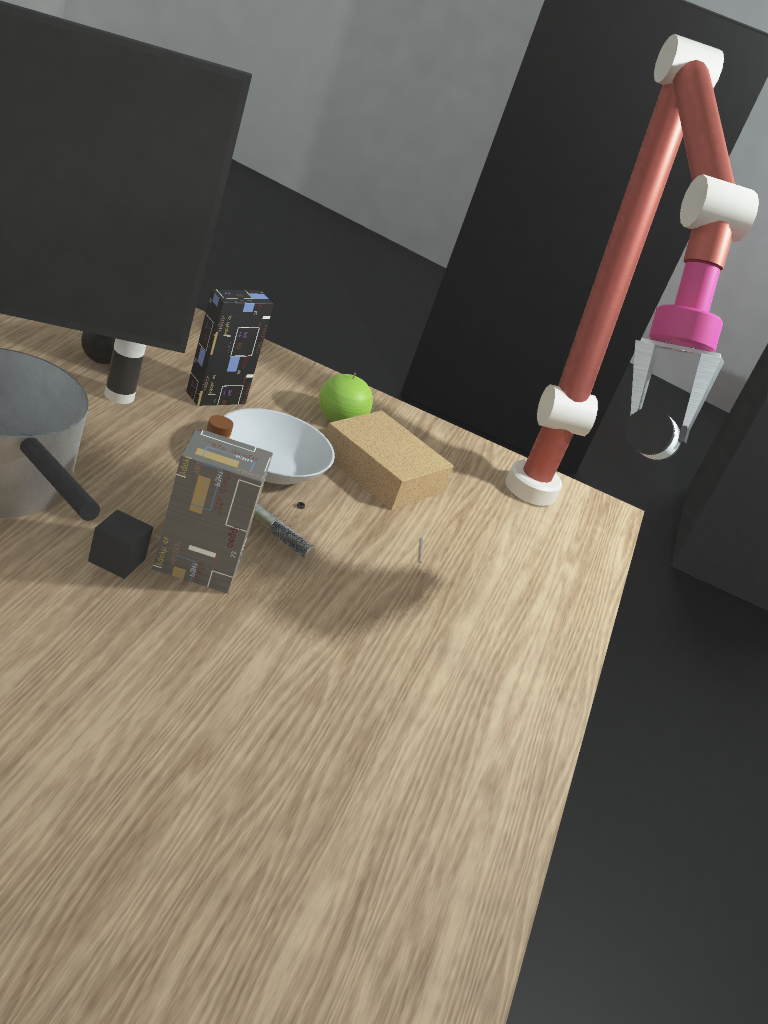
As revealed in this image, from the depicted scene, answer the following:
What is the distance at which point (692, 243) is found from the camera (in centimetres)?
136.3

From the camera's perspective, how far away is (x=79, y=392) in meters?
1.386

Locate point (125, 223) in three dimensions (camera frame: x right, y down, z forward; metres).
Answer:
(-0.323, -0.361, 1.413)

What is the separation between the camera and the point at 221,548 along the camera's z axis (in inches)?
51.15

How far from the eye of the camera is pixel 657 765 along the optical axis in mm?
2409

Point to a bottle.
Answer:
(124,371)

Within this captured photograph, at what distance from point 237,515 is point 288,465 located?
0.335m

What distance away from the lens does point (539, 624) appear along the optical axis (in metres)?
1.480

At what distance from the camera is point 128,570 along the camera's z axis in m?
1.296

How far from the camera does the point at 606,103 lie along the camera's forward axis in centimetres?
290.1

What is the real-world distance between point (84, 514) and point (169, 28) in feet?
13.477

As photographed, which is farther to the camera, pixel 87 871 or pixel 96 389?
pixel 96 389

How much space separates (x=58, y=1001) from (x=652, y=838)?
1.583 metres

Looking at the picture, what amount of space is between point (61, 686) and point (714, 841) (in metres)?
1.584

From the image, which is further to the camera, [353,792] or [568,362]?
[568,362]

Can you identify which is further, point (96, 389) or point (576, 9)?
point (576, 9)

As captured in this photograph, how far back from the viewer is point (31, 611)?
3.960 feet

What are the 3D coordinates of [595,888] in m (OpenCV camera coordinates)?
(0.388, 0.690, 2.070)
